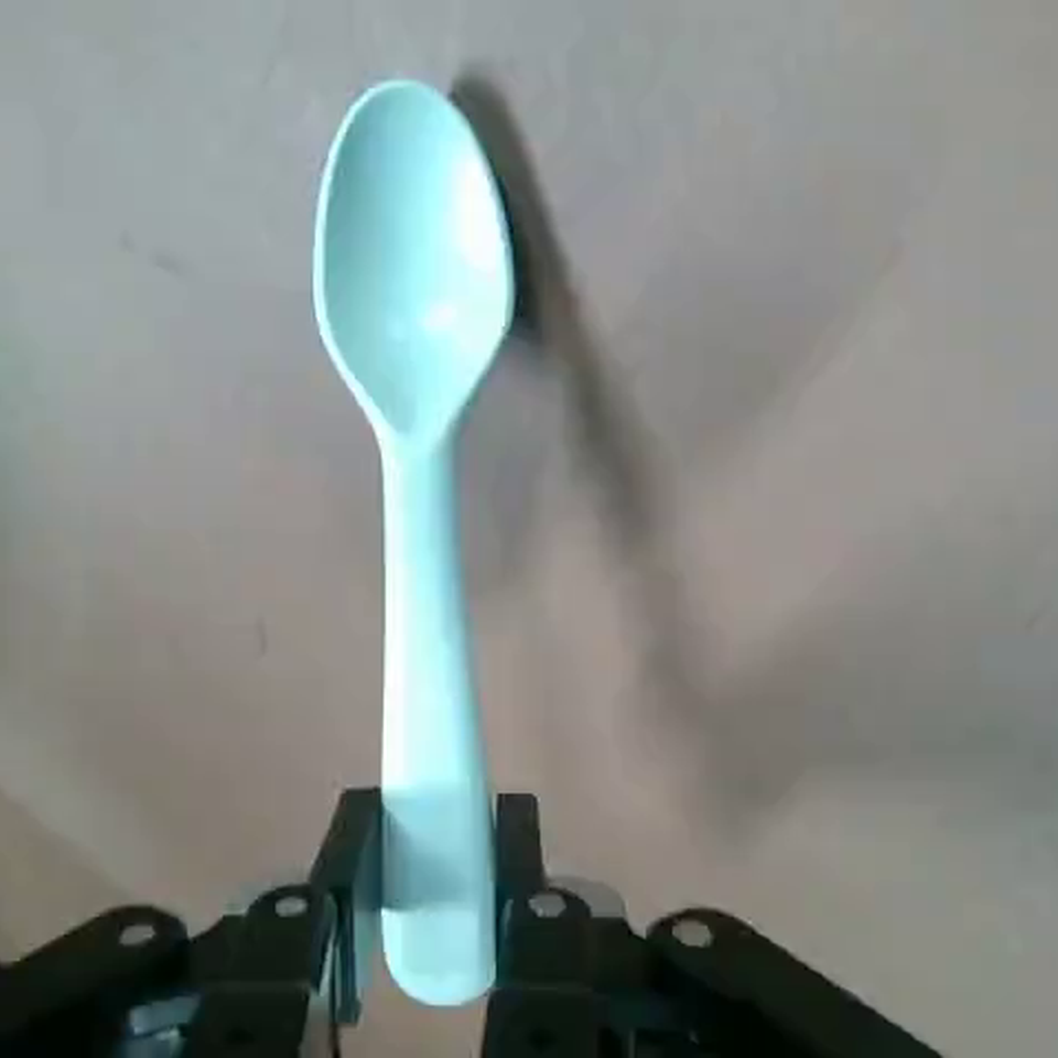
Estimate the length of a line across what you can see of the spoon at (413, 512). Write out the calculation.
Physical size ≈ 14.3 cm
Edge pixels: (413, 82), (413, 997)
Apparent size = 997 − 82 = 915 px
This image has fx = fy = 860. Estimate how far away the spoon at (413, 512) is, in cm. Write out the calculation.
Depth = focal length × physical size / apparent size = 860 × 14.3 / 915 = 13.4 cm
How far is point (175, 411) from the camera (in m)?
0.21
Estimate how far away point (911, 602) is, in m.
0.14
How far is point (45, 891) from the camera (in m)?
0.47
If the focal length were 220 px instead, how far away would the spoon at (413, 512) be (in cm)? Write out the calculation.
Depth = focal length × physical size / apparent size = 220 × 14.3 / 915 = 3.4 cm
